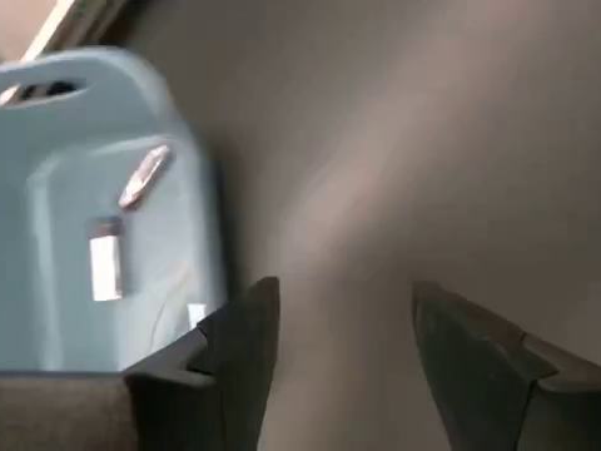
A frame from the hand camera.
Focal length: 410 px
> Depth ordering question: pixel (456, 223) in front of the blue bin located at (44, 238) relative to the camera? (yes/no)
yes
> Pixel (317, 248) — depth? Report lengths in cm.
23.9 cm
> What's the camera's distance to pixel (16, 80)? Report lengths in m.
0.202 m
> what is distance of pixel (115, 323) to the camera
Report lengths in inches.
10.1 in
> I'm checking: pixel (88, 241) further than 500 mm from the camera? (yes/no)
no
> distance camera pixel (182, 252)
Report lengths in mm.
250 mm
